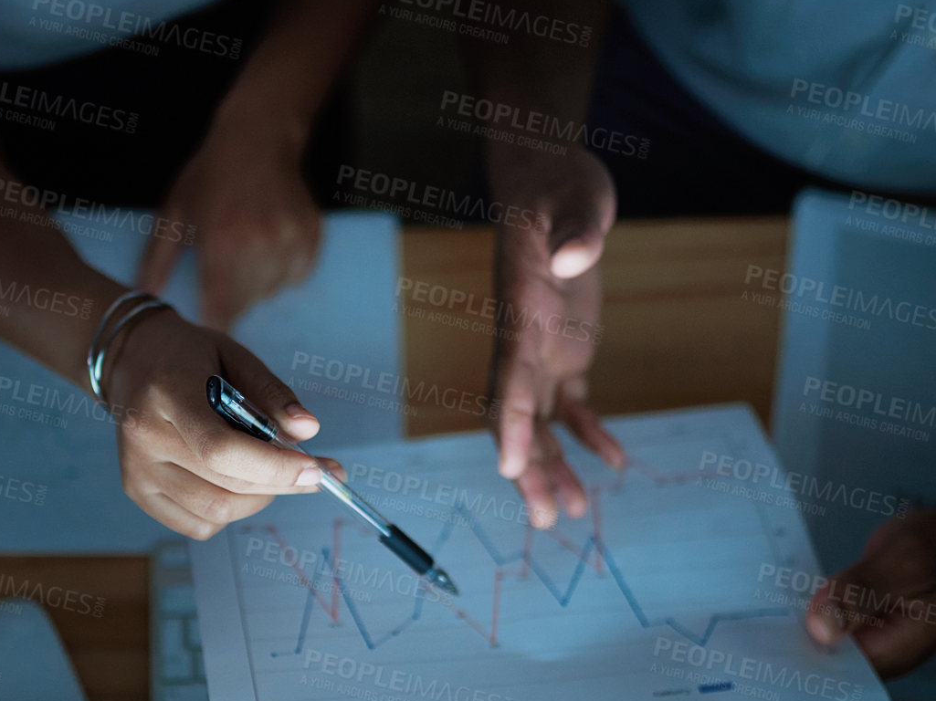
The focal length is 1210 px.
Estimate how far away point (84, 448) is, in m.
0.609
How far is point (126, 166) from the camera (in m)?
0.755
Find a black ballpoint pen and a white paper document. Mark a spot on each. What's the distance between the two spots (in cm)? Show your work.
Black ballpoint pen: at (329, 480), depth ~ 50.7 cm
White paper document: at (526, 614), depth ~ 56.1 cm
Gap in the image plane ~ 11.0 cm
Depth gap = 56.1 - 50.7 = 5.4 cm
Distance = sqrt(gap in the image plane**2 + depth gap**2) = sqrt(11.0**2 + 5.4**2) = 12.3 cm
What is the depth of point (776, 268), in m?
0.670
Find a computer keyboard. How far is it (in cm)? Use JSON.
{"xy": [177, 674], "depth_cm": 55.0}
